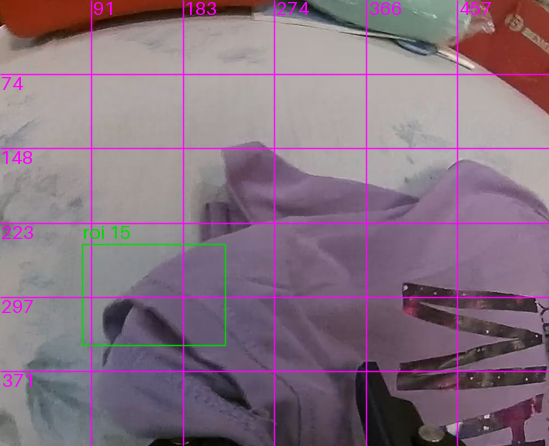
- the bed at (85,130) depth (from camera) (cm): 18.9
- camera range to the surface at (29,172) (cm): 16.5
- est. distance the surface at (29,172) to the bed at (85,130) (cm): 4.5
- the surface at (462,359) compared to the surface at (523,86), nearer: surface at (462,359)
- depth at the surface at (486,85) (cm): 36.1
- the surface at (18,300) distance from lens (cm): 12.5
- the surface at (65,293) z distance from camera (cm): 13.2
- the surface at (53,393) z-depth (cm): 10.7
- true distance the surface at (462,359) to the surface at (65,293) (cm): 18.4
